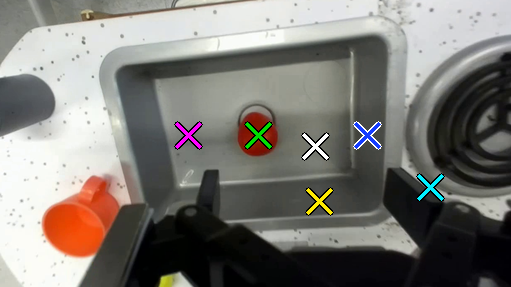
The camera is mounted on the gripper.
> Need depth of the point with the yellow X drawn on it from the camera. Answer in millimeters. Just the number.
315
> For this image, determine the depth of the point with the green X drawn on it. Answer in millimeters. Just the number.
302
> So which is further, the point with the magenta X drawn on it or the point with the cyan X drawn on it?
point with the magenta X drawn on it
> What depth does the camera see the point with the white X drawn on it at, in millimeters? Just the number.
344
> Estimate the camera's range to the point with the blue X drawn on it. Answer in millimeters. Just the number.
300
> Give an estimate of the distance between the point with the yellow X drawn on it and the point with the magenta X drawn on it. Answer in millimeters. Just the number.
163
